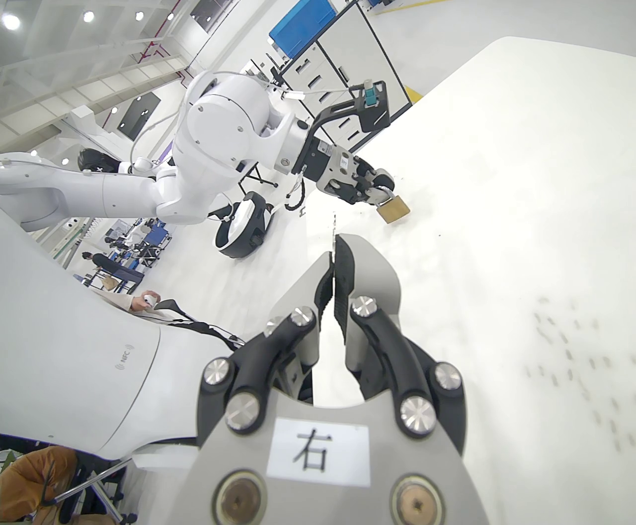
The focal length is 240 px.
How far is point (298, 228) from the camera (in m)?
1.78
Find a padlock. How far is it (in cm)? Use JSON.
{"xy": [394, 209], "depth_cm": 38.3}
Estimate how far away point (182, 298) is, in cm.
266.0
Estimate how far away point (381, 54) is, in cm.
186.7
